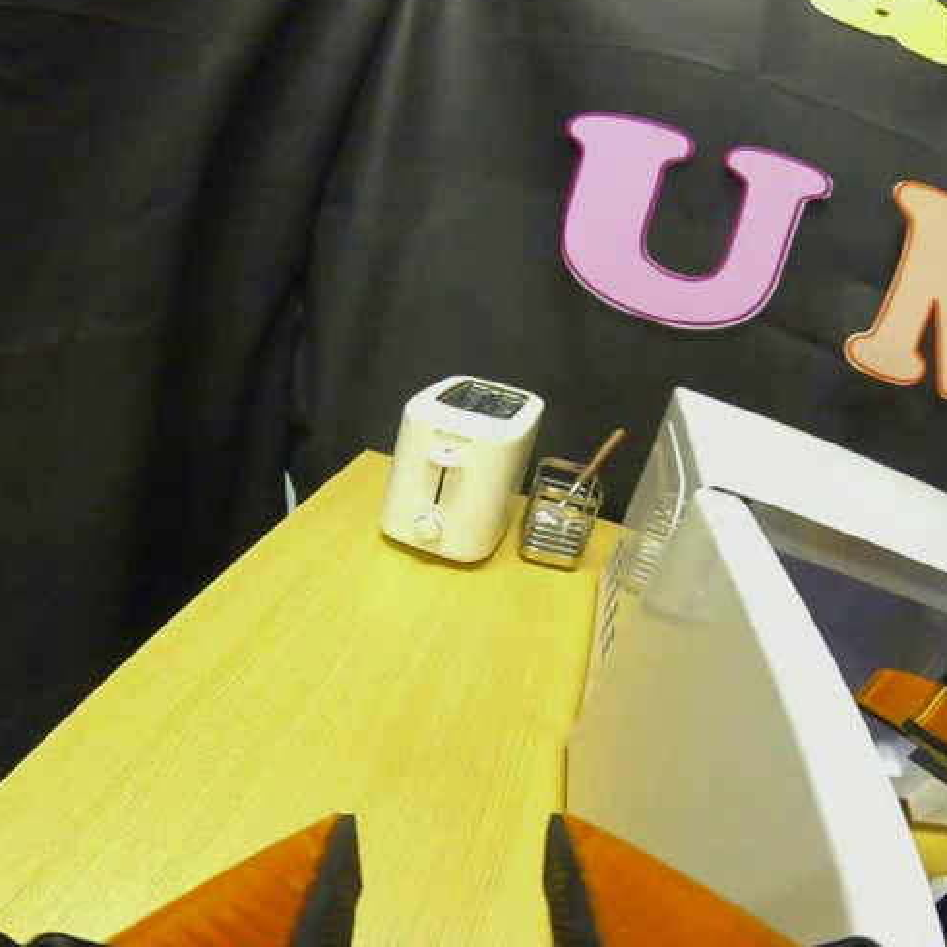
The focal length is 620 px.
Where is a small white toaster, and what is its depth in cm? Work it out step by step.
Position in the image: (465, 440)
Opposite edges: (395, 448), (519, 484)
Span in the image = sqrt((519 - 395)^2 + (484 - 448)^2) = 129 px
Actual span: about 12.5 cm
Distance from the camera = focal length * actual span / span in the image = 620 * 12.5 / 129 = 60.1 cm
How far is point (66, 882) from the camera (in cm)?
23.9
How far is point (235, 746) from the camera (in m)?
0.362
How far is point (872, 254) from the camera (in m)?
0.545
